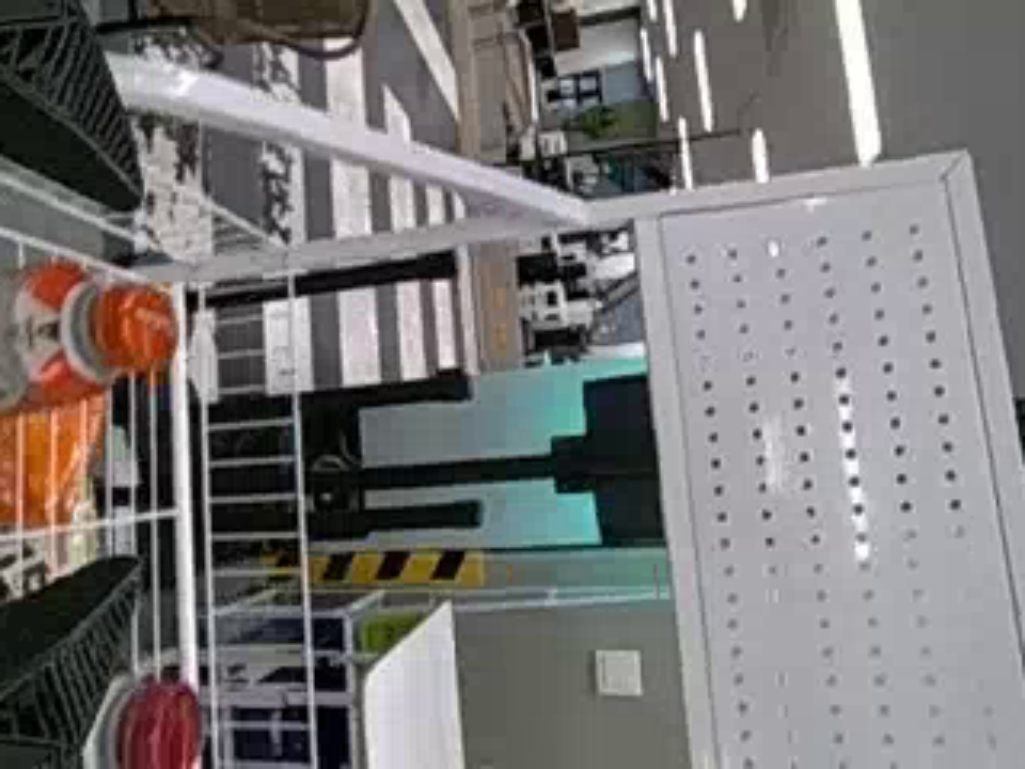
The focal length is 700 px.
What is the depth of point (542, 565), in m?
2.082
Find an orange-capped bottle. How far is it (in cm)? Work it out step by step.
Pixel: (4, 344)
Edge pixels: (5, 277), (32, 409)
Size in the image = √((32 - 5)² + (409 - 277)²) = 135 px
Physical size ≈ 5.6 cm
Distance = focal length × physical size / size in the image = 700 × 5.6 / 135 = 29.0 cm
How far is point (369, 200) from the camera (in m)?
3.968
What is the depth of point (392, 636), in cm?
188.2
